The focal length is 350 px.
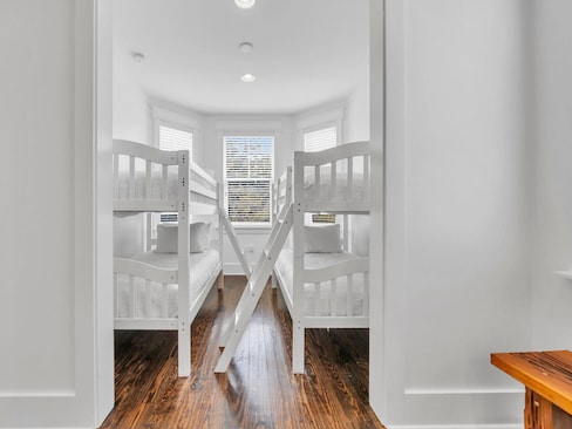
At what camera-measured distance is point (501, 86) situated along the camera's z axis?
1647 millimetres

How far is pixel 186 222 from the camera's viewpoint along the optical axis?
2102 millimetres

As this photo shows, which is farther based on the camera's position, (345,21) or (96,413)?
(345,21)

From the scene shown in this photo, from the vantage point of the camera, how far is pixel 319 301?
2152 millimetres

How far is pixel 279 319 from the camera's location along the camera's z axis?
311cm

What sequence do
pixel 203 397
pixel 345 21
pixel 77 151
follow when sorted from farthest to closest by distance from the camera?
pixel 345 21, pixel 203 397, pixel 77 151

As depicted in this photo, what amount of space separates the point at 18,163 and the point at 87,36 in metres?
0.64

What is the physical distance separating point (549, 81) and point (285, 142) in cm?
388

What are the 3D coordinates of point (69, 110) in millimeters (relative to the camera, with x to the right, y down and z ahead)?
(-966, -462, 1495)

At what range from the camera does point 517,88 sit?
65.0 inches

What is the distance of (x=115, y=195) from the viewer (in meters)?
2.02

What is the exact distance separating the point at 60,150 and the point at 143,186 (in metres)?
0.65

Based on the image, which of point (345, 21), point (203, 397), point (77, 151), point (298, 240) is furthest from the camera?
point (345, 21)

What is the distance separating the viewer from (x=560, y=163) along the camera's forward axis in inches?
59.1

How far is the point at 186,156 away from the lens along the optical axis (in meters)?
2.07

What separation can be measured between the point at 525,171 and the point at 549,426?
1012 millimetres

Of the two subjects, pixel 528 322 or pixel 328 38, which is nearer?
pixel 528 322

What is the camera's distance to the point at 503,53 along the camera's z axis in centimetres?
165

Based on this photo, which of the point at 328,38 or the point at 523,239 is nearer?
the point at 523,239

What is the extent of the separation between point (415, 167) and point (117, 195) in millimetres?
1644

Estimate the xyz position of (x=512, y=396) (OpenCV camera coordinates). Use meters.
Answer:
(1.00, 0.81, 1.64)

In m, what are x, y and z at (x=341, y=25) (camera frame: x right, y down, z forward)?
(0.44, -1.53, 2.85)

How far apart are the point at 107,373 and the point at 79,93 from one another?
128cm
